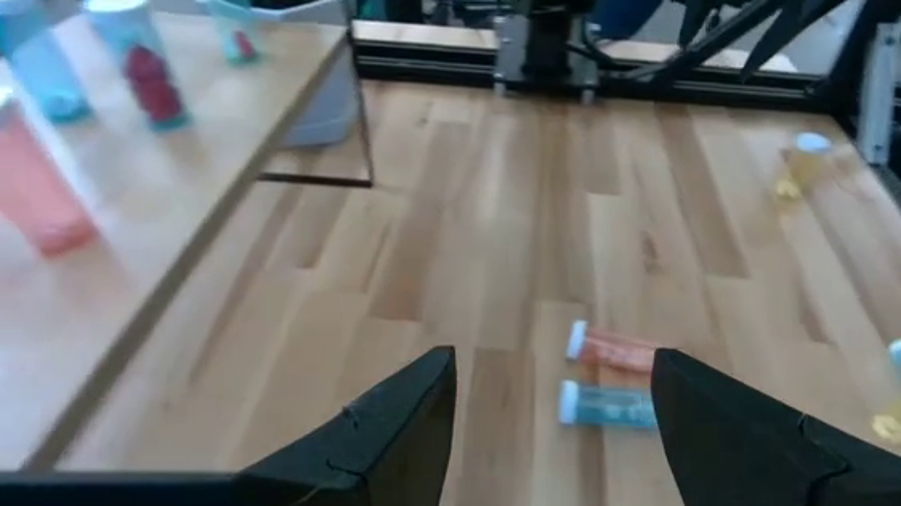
What two moves in the plane perpendicular to the gripper's axis would put the TCP in line with the pink bottle at 40,205?
1: 19 centimeters to the right, 2 centimeters up
2: 19 centimeters to the left, 2 centimeters up
2
Move the end effector until it points at the blue bottle at 40,68 — how far in each direction, sideways and vertical?
1: 25 centimeters to the left, 7 centimeters down
2: 25 centimeters to the right, 7 centimeters down
3: 25 centimeters to the left, 7 centimeters up
4: 25 centimeters to the right, 7 centimeters up
3
What forward advance puts the fingertips level with the blue bottle at 40,68?
1: 5 centimeters
2: 19 centimeters
3: 10 centimeters
2
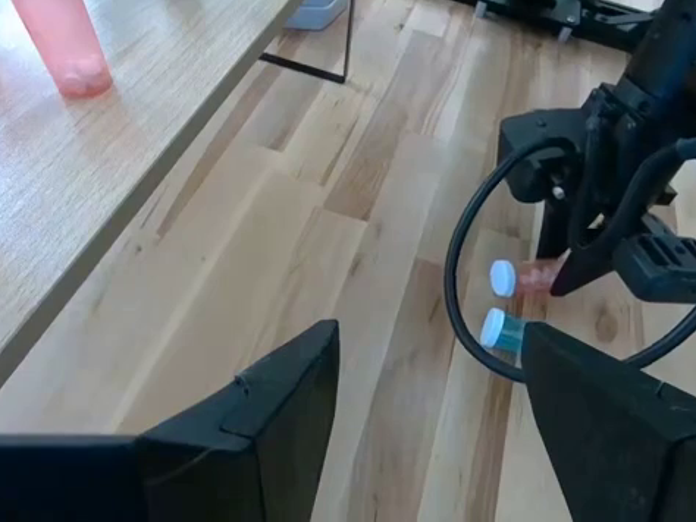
What forward advance puts the fingertips level with the white cap at 502,267?
1: 9 centimeters
2: 23 centimeters
3: 14 centimeters
2
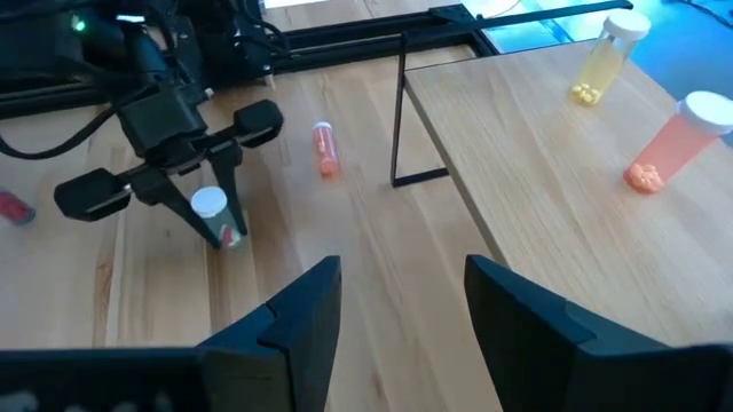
What forward advance puts the fingertips level with the pink bottle at 701,121?
1: 46 centimeters
2: 21 centimeters
3: 10 centimeters
3
